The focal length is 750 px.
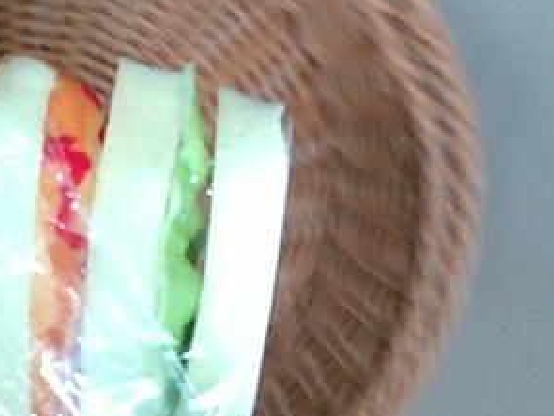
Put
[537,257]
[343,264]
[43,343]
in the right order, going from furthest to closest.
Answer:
[537,257]
[343,264]
[43,343]

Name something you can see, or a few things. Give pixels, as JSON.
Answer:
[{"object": "clear-wrapped sandwich", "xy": [118, 328]}]

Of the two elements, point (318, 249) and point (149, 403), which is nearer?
point (149, 403)

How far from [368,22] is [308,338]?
0.130m

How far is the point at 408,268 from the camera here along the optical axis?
0.252 meters

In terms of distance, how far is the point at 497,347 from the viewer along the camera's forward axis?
12.98 inches

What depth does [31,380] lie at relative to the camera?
0.366ft

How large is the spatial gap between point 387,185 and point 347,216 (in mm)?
27

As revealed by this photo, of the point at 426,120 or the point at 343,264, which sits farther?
the point at 343,264

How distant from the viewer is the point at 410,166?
240 mm

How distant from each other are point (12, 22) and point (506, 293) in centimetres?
21.9

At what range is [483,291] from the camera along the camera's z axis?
317 millimetres

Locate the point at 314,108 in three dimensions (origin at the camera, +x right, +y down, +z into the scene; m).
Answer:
(0.012, -0.034, 0.265)

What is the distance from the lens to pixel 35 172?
112 mm

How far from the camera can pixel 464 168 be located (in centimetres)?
23.1

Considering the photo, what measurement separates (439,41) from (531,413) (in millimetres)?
202

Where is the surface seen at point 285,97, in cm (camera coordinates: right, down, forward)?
(0.2, -3.8, 26.1)

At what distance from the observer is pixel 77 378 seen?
0.111 m
